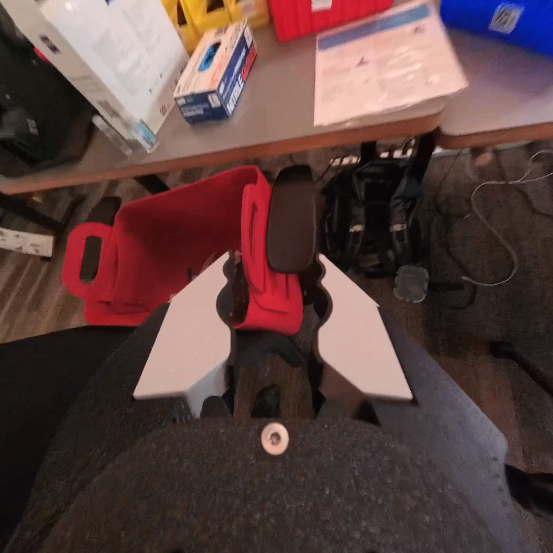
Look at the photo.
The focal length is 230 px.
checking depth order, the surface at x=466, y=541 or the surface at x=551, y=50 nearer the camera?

The surface at x=466, y=541 sits closer.

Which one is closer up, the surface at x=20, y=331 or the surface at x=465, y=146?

I'd say the surface at x=465, y=146.

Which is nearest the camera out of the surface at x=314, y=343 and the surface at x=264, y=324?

Closer: the surface at x=314, y=343

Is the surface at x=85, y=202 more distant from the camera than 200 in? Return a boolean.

false

